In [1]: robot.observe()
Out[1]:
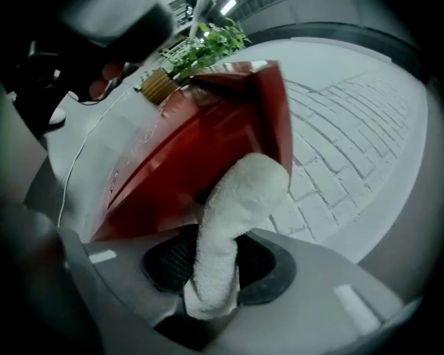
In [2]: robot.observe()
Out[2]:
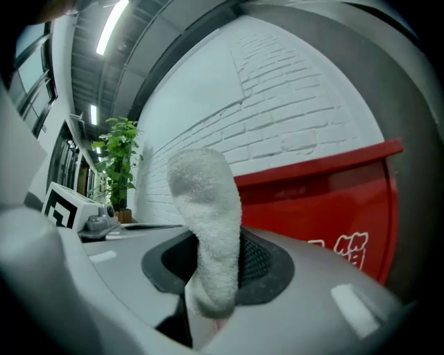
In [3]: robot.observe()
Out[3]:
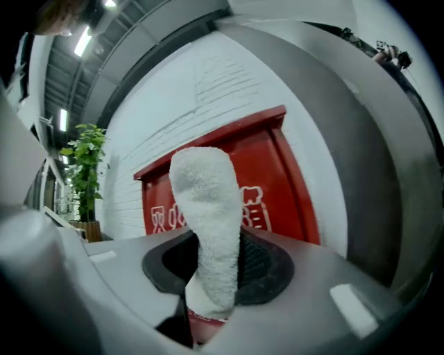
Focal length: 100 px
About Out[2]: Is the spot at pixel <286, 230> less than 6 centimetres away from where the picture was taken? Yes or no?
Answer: No.
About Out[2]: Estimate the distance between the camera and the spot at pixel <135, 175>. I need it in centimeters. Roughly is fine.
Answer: 156
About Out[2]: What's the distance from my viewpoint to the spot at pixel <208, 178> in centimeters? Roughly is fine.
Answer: 7
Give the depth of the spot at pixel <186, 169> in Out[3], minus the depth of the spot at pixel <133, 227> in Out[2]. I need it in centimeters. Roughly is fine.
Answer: -4
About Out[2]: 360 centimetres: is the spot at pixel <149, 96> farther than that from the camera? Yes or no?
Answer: No.
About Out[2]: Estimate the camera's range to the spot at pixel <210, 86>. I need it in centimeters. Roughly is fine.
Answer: 61
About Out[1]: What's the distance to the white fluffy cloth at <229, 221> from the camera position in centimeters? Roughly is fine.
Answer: 7
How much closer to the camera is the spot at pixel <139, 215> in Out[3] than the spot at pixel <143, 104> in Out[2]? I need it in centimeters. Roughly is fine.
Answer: 173
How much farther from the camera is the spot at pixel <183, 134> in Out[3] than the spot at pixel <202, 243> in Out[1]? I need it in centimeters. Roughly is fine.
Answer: 47
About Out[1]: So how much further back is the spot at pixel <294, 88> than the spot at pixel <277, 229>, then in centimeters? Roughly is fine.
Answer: 14
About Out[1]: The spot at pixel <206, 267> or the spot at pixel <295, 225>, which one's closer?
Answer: spot at pixel <206, 267>
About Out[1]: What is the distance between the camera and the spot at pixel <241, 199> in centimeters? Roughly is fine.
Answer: 7
